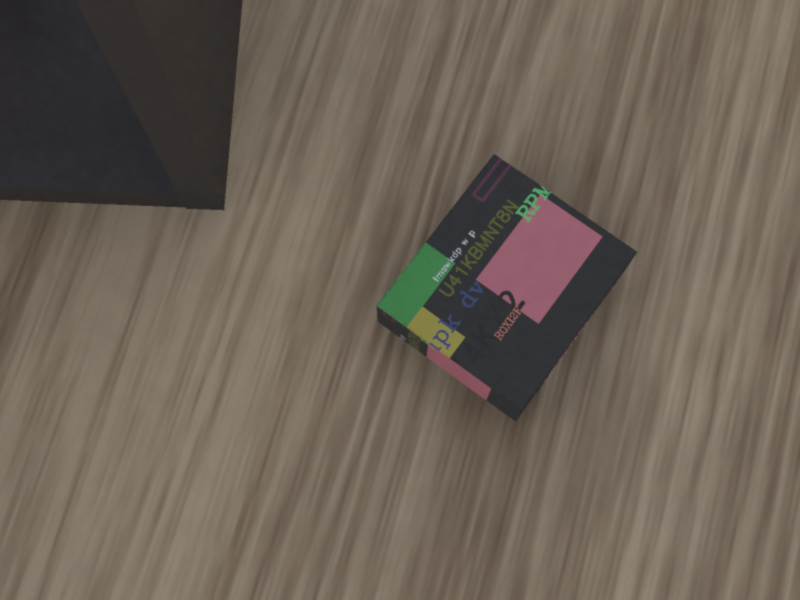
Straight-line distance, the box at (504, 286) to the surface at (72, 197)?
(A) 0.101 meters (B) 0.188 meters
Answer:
B
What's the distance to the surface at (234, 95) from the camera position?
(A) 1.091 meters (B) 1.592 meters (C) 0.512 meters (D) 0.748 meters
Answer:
C
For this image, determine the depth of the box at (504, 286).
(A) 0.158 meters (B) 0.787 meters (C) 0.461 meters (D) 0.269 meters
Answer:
C
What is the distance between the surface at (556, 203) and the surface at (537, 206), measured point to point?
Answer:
0.008 meters.
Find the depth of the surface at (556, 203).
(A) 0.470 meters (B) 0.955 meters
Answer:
A
